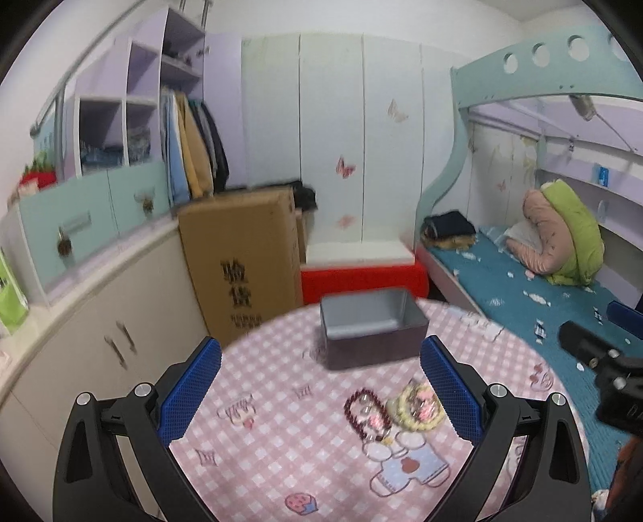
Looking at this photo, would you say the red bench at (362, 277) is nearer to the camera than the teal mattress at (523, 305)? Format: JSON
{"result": false}

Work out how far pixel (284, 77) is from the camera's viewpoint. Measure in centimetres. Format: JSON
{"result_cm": 120.7}

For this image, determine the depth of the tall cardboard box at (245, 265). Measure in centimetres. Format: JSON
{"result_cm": 96.1}

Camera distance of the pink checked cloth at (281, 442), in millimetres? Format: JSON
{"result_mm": 233}

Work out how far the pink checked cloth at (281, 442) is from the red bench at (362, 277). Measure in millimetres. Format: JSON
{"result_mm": 1213}

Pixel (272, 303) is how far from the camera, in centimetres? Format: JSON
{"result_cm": 105.0}

